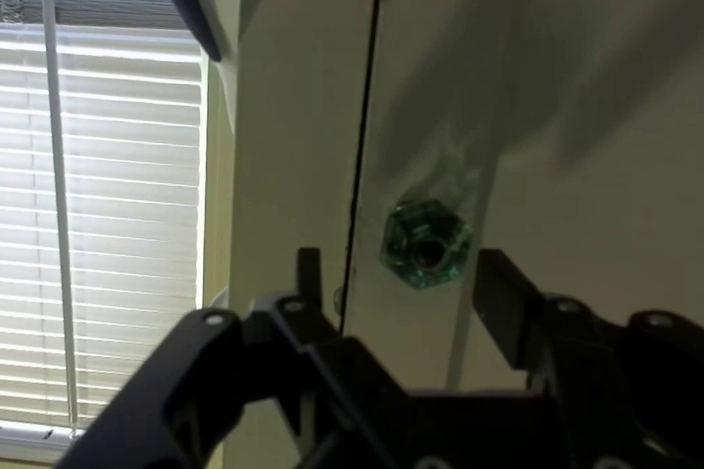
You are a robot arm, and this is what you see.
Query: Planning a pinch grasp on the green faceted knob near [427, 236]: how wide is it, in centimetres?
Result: Measured across, the green faceted knob near [427, 236] comes to 3.0 centimetres.
